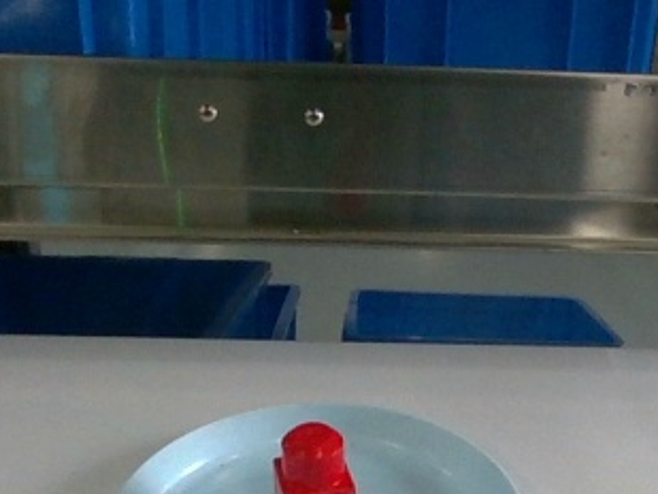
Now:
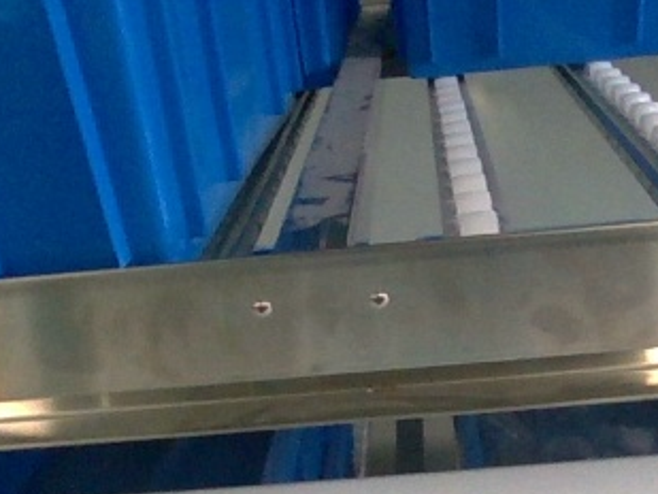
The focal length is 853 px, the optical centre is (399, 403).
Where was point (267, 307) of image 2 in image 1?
[212, 112]
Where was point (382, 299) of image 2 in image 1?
[317, 117]
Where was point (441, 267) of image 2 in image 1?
[371, 89]
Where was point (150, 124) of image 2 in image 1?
out of view
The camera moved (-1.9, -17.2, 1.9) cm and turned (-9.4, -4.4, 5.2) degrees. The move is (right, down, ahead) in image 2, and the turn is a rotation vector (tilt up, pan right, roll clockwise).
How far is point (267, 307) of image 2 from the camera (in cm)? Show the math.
In image 1: (212, 112)
Lens distortion: small
Corrected for the turn = (212, 112) rotated by (9.4, 4.4, -5.2) degrees = (235, -32)
Disparity in y = -32 - 307 = -339 px
Pixels from centre = -32 - 403 = -435 px
Depth = (focal length * move down - pixels from centre * move ahead) / disparity = (853 * (-17.2) - (-435) * 1.9) / (-339) = (-14671.6 - (-826.5)) / (-339) = -13845.1 / (-339) = 40.8 cm
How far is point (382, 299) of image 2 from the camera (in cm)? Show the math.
In image 1: (317, 117)
Lens distortion: small
Corrected for the turn = (317, 117) rotated by (9.4, 4.4, -5.2) degrees = (345, -40)
Disparity in y = -40 - 299 = -339 px
Pixels from centre = -40 - 403 = -443 px
Depth = (focal length * move down - pixels from centre * move ahead) / disparity = (853 * (-17.2) - (-443) * 1.9) / (-339) = (-14671.6 - (-841.7)) / (-339) = -13829.9 / (-339) = 40.8 cm
